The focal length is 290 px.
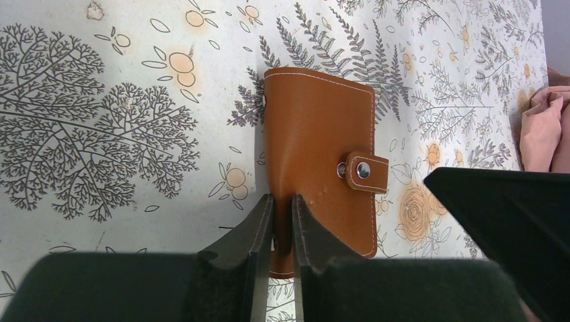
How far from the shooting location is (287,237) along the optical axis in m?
0.141

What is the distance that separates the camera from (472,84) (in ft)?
0.967

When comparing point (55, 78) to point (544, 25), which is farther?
point (544, 25)

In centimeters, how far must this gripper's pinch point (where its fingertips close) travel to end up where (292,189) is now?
0.9

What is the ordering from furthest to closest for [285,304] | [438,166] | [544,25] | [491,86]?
[544,25], [491,86], [438,166], [285,304]

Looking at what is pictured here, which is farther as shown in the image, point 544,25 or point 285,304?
point 544,25

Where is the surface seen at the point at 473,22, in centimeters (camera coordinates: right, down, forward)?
(20.2, -15.3, 30.7)

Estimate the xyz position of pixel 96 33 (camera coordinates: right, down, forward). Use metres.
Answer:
(-0.077, -0.053, 0.115)

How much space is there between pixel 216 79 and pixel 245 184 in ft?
0.178

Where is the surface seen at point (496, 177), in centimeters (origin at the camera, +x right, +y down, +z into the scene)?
(9.7, 0.6, 13.3)

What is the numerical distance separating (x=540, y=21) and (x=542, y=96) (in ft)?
0.424

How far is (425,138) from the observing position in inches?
9.49

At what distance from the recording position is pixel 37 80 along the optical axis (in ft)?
0.342

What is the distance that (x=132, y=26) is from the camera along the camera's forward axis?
12.3 centimetres

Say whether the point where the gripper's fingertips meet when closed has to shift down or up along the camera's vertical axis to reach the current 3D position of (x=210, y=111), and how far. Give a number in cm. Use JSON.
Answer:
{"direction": "up", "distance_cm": 4.4}

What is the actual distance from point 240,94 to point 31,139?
87 millimetres

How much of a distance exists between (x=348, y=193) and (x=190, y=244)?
3.48 inches

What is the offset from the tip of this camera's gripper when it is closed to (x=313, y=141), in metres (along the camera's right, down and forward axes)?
(0.016, -0.030, 0.003)

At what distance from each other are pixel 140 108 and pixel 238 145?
1.88 inches

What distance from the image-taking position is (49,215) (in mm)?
104

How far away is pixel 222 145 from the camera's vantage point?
142 millimetres

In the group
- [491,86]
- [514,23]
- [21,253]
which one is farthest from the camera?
[514,23]

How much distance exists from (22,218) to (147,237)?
4.1cm

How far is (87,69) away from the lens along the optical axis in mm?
113

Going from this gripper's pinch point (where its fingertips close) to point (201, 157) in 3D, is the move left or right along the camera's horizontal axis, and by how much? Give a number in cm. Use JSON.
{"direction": "left", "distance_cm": 3.8}

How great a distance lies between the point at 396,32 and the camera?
0.750 feet

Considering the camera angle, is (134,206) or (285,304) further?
(285,304)
